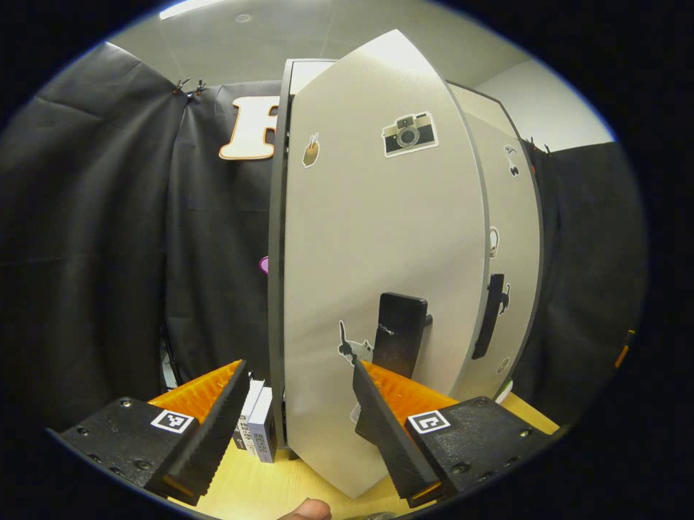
Of the two, the spot at pixel <156, 134> and the spot at pixel <223, 418>, the farther is the spot at pixel <156, 134>.
The estimated depth of the spot at pixel <195, 142> from the camera is 541 mm.
The camera sees the spot at pixel <141, 148> at a depth of 367 mm.
Seen from the camera, of the spot at pixel <142, 254> and the spot at pixel <285, 159> the further one is the spot at pixel <142, 254>.
The distance of the spot at pixel <223, 418> from the spot at pixel <141, 148> is about 724 mm.
The spot at pixel <176, 230> is at a depth of 530 mm.
